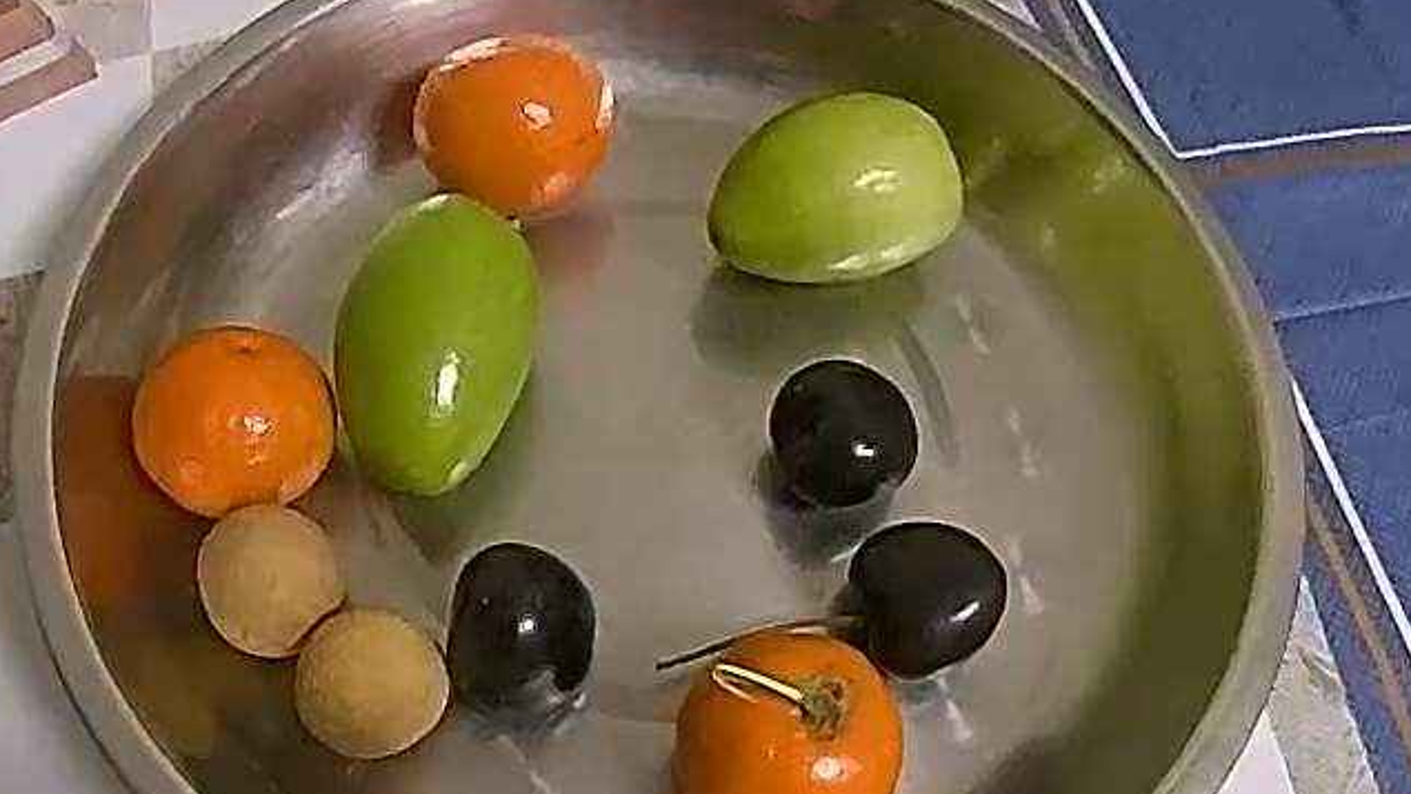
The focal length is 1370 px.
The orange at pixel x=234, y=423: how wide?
0.036 m
